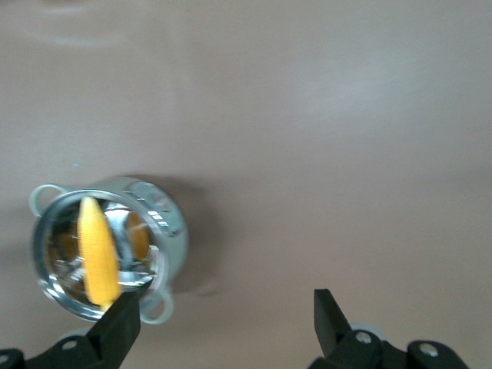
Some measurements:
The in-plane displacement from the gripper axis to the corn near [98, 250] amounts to 23 cm left and 8 cm down.
